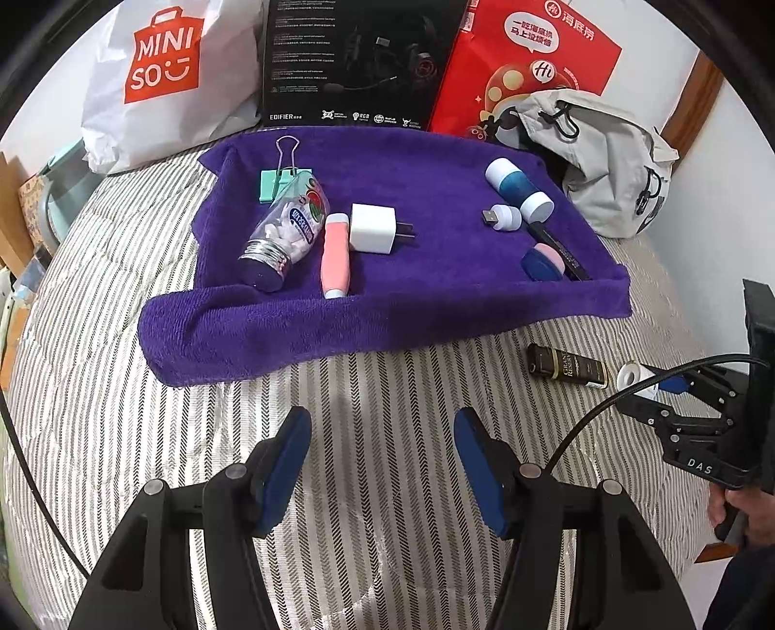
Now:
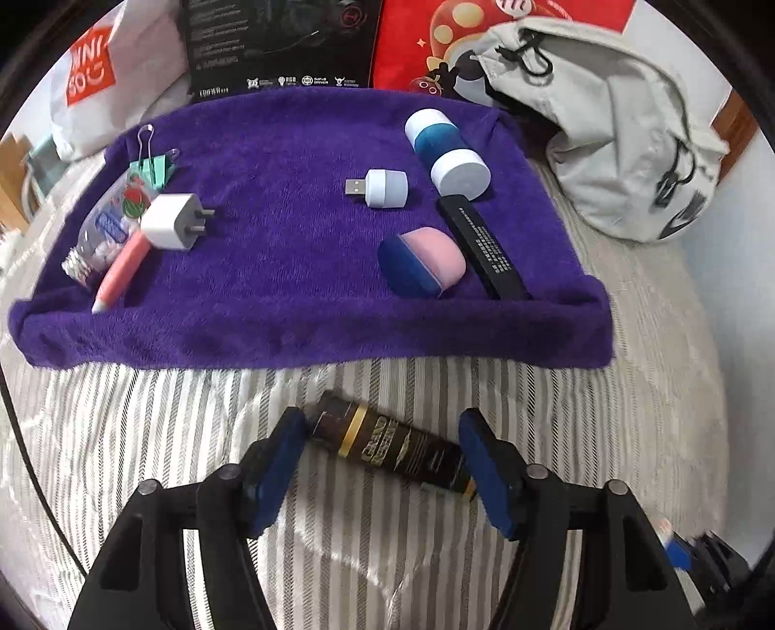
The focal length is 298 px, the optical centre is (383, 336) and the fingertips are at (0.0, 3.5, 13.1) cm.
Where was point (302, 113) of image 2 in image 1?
[406, 151]
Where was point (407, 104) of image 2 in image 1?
[480, 151]
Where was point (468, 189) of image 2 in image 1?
[542, 217]
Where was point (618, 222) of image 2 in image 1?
[613, 228]
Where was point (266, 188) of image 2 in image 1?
[424, 212]
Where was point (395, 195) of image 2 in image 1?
[516, 222]
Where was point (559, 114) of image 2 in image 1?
[581, 162]
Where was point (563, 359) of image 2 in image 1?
[613, 313]
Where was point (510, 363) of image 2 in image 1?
[592, 317]
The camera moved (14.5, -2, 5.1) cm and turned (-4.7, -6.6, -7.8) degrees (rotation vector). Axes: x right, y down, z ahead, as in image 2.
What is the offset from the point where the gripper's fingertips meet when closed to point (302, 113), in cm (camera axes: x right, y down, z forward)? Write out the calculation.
Same point in image 1: (406, 151)
Lens distortion: too large to triangulate
Depth by eye ~ 18.4 cm
Right of the camera ~ -6.5 cm
Down from the camera ~ -17.9 cm
From the fingertips = (right, down, depth) - fingertips = (-6.5, -17.9, 18.4) - (0.0, 3.5, 13.1) = (-6.5, -21.4, 5.3) cm
Between the fingers? no
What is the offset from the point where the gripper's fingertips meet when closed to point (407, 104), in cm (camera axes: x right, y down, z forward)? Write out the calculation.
Same point in image 1: (480, 151)
Lens distortion: too large to triangulate
Depth by eye ~ 18.6 cm
Right of the camera ~ 1.9 cm
Down from the camera ~ -18.7 cm
From the fingertips = (right, down, depth) - fingertips = (1.9, -18.7, 18.6) - (0.0, 3.5, 13.1) = (1.9, -22.2, 5.5) cm
Between the fingers? no
